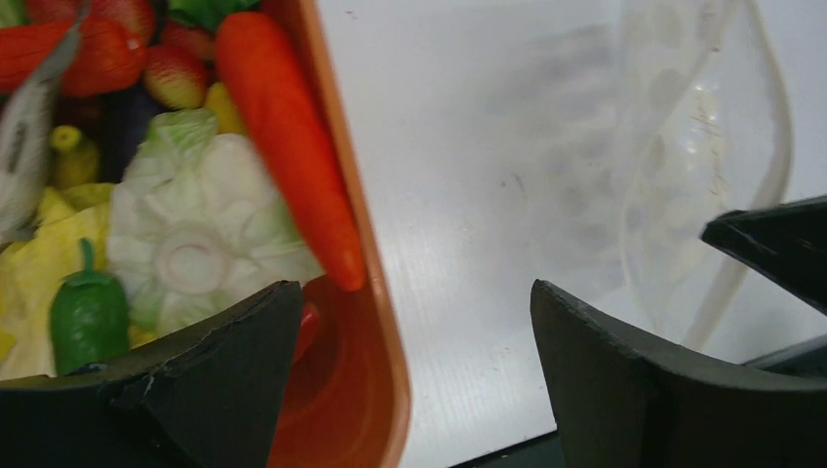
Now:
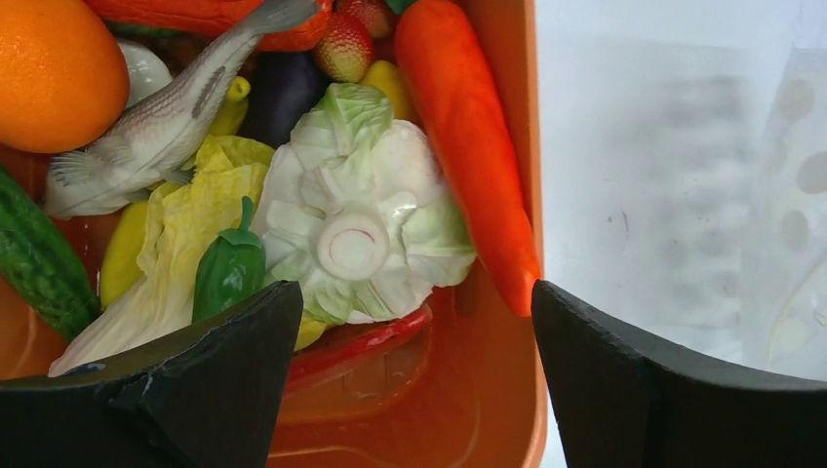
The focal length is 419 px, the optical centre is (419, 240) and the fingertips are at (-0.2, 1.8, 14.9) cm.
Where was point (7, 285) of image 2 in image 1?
out of view
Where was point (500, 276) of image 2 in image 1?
[325, 258]
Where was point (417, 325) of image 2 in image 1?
[308, 323]
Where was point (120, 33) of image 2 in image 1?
out of view
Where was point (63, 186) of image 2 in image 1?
out of view
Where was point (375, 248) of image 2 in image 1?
[212, 258]
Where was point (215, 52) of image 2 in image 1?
[11, 107]
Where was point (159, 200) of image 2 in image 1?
[8, 262]
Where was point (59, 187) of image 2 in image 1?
out of view
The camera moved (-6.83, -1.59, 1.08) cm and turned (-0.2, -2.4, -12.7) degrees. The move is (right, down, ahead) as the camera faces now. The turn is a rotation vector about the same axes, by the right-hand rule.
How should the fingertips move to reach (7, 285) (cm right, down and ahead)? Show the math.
In image 1: out of view, so can't triangulate
Estimated depth ~ 21.5 cm
Right of the camera ~ -21.5 cm
Down from the camera ~ 2.3 cm
From the fingertips = (right, down, depth) - fingertips = (-21.5, 2.3, 21.5) - (-0.2, 1.8, 14.9) = (-21.3, 0.5, 6.6) cm
Is that point where the fingertips would close? no
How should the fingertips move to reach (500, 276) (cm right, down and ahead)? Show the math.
In image 1: (325, 258)
Lens distortion: small
Corrected for the turn = (325, 258) rotated by (0.2, 2.4, 12.7) degrees = (342, 237)
Shift in x = 342 - 500 = -158 px
Pixels from centre = 342 - 419 = -77 px
Depth = (focal length * move right - pixels from centre * move ahead) / shift = (419 * (-6.83) - (-77) * 1.08) / (-158) = (-2861.77 - (-83.16)) / (-158) = -2778.61 / (-158) = 17.6 cm
Right of the camera = (x - centre x) * depth / focal length = (500 - 419) * 17.6 / 419 = 3.4 cm
Down from the camera = (y - centre y) * depth / focal length = (276 - 240) * 17.6 / 419 = 1.5 cm
From the fingertips = (right, down, depth) - fingertips = (3.4, 1.5, 17.6) - (-0.2, 1.8, 14.9) = (3.6, -0.3, 2.7) cm
Is that point where the fingertips would close? no
